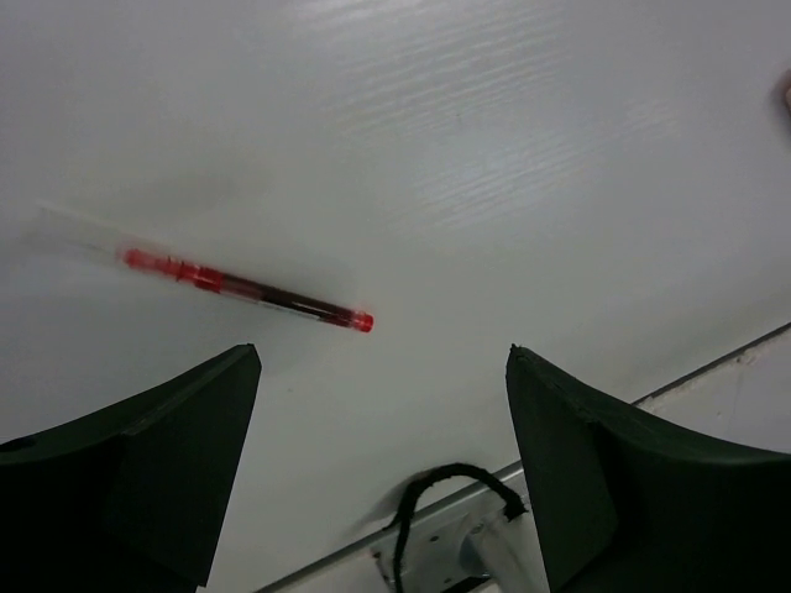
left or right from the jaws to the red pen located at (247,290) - left
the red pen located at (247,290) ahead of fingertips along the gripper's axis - 0.058 metres
